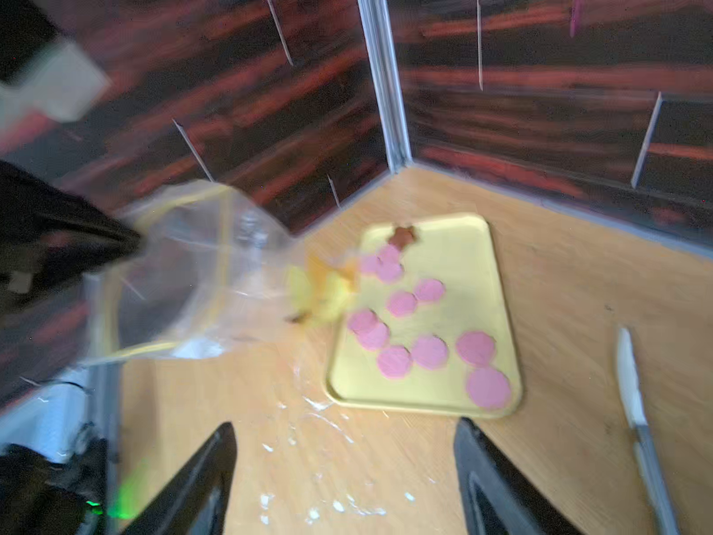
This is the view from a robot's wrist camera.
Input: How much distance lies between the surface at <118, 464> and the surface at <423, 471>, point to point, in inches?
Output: Somewhere around 15.3 in.
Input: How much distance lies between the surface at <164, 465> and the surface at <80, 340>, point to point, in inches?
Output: Somewhere around 13.6 in.
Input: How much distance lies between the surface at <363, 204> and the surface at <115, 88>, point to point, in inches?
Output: Somewhere around 17.6 in.
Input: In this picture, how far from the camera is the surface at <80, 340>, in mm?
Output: Around 532 mm.
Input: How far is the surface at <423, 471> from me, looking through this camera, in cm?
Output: I'd estimate 28.9 cm.
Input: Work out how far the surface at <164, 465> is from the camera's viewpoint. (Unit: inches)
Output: Roughly 14.2 in from the viewpoint.
